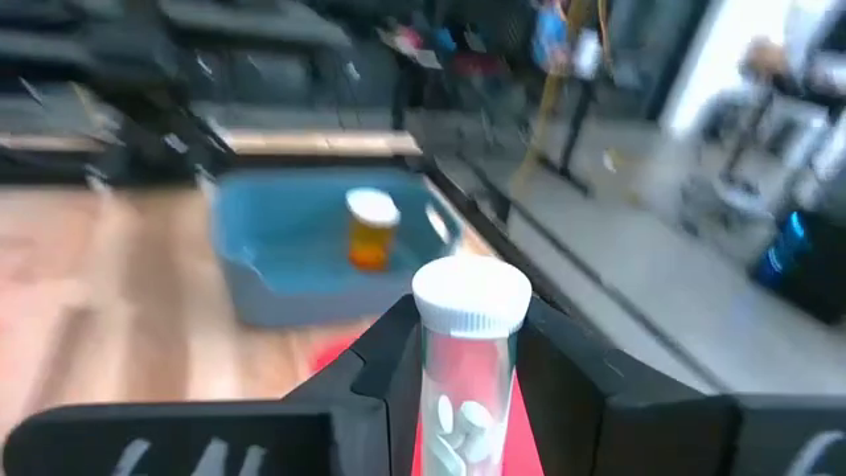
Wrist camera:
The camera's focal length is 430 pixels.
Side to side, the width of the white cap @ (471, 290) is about 0.026 metres.
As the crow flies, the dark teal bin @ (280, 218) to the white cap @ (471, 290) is 0.376 metres.
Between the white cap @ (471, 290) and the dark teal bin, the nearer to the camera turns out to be the white cap.
